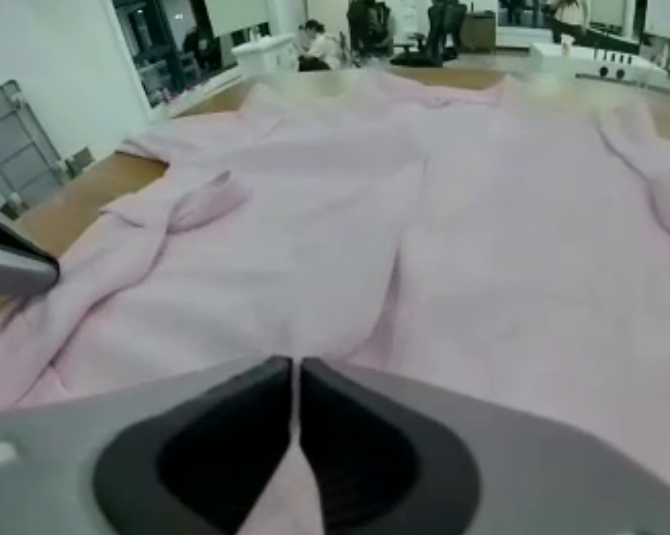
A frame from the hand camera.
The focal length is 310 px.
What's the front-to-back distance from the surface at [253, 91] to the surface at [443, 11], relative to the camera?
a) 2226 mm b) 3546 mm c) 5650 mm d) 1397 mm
a)
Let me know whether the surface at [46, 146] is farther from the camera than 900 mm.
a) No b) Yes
b)
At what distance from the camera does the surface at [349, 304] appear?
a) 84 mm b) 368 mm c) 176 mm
c)
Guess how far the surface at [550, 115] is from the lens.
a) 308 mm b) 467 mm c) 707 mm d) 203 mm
a)
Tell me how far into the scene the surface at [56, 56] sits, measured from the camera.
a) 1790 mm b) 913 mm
a)
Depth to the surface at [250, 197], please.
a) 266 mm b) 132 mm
a)
